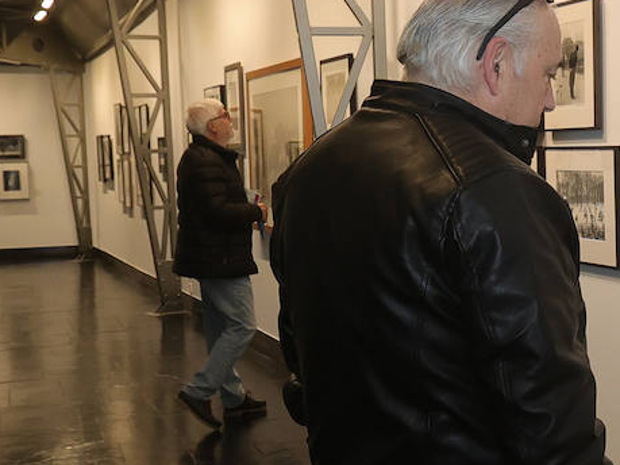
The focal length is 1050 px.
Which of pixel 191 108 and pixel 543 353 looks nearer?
pixel 543 353

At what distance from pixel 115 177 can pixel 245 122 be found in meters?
7.44

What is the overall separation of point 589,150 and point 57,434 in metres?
3.77

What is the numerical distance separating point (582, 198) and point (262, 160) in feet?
14.8

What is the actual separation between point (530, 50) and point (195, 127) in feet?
15.4

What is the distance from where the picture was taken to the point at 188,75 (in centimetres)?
1096

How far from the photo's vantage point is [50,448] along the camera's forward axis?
602cm

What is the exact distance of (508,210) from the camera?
134cm

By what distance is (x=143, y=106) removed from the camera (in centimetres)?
1193

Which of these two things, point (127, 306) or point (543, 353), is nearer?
point (543, 353)

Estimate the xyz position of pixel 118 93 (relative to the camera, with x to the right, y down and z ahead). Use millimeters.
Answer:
(-2565, -1910, 15036)

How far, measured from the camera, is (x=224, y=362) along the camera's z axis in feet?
20.1

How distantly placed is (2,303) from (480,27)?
11690 mm

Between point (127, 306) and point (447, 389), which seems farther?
point (127, 306)

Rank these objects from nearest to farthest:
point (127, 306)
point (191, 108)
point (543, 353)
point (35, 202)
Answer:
point (543, 353)
point (191, 108)
point (127, 306)
point (35, 202)

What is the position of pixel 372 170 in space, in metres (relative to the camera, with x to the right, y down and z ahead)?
(0.09, -0.08, 1.44)

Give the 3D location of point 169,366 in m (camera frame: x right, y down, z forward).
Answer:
(-1.02, 1.01, 8.19)

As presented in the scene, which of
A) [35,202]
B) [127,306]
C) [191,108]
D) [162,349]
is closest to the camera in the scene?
[191,108]

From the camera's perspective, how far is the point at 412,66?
1.56m

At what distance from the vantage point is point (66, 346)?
30.7 ft

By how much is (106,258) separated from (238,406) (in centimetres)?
1151

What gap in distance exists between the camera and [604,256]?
3.81 metres

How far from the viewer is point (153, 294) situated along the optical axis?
12845 mm
